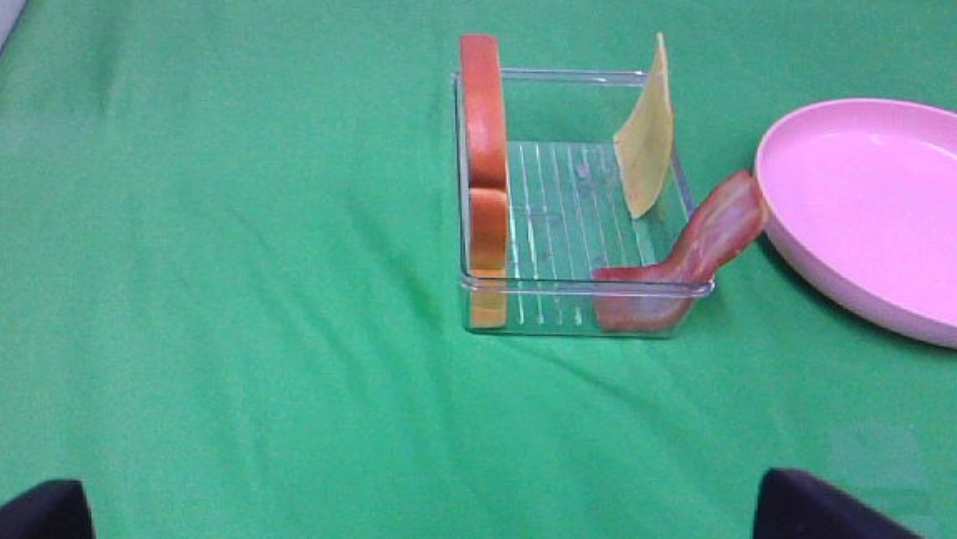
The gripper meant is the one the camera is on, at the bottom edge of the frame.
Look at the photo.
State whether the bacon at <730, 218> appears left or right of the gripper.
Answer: right
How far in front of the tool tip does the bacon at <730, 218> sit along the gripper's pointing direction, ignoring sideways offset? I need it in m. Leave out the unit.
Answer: 0.303
